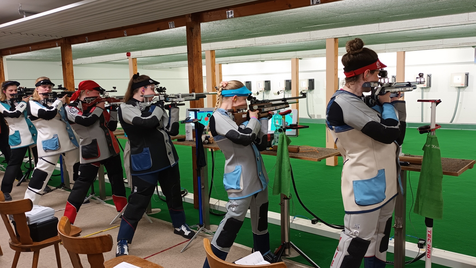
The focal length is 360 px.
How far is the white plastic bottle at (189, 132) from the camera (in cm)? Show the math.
Endpoints: (188, 123), (189, 140)
Actual size ≈ 22.3 cm
Size in pixels = √((189 − 188)² + (140 − 123)²) = 17 px
Depth = focal length × actual size / size in pixels = 360 × 22.3 / 17 = 472.2 cm
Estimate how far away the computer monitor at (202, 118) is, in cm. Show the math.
Endpoints: (186, 112), (212, 112)
Actual size ≈ 34.5 cm
Size in pixels = 212 − 186 = 26 px
Depth = focal length × actual size / size in pixels = 360 × 34.5 / 26 = 477.7 cm
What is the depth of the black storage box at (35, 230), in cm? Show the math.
Endpoints: (14, 231), (57, 227)
Actual size ≈ 33.1 cm
Size in pixels = √((57 − 14)² + (231 − 227)²) = 43 px
Depth = focal length × actual size / size in pixels = 360 × 33.1 / 43 = 277.1 cm
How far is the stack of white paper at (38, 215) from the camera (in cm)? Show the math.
Endpoints: (26, 217), (54, 210)
Actual size ≈ 23.5 cm
Size in pixels = √((54 − 26)² + (217 − 210)²) = 29 px
Depth = focal length × actual size / size in pixels = 360 × 23.5 / 29 = 291.7 cm
